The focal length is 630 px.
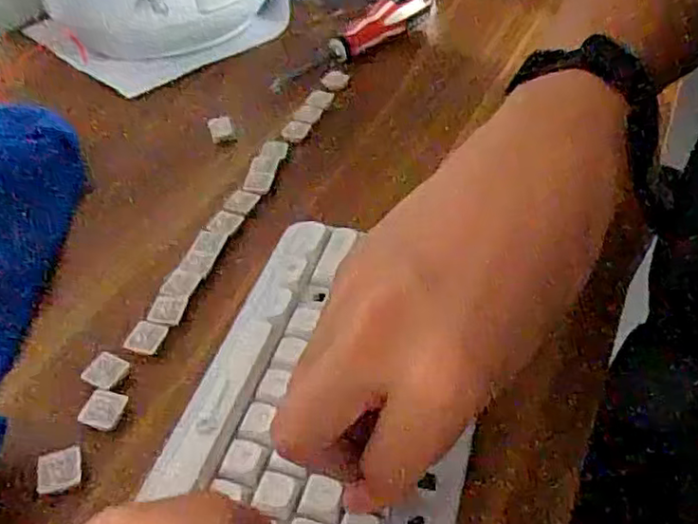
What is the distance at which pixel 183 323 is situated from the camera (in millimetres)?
339

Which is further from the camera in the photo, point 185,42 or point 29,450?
point 185,42

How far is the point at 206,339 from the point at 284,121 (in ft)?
0.642

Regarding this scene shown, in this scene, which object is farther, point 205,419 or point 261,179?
point 261,179

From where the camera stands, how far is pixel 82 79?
0.537 m

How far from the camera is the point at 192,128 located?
1.559 feet

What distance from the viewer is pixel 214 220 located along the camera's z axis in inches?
15.30

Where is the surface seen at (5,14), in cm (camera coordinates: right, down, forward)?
(-33.5, -24.1, 61.3)

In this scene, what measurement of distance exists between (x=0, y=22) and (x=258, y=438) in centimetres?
56.0

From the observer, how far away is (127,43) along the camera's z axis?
22.10 inches

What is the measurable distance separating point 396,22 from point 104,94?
0.843 ft

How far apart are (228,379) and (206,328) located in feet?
0.188

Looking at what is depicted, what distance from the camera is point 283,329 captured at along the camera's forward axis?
31.3cm

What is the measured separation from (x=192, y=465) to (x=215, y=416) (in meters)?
0.023

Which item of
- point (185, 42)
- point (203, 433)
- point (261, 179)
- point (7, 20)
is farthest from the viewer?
point (7, 20)

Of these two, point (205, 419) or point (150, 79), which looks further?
point (150, 79)

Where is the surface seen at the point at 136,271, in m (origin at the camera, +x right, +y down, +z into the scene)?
(-0.132, 0.006, 0.390)

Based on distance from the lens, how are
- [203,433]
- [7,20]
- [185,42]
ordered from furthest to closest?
[7,20], [185,42], [203,433]

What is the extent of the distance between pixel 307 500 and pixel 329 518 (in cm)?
1.2

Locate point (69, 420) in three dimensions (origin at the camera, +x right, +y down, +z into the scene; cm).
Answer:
(-13.1, 7.4, 29.4)

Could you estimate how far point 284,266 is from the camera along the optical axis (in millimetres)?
340

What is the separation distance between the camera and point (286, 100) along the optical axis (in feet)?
1.591

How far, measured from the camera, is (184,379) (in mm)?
316
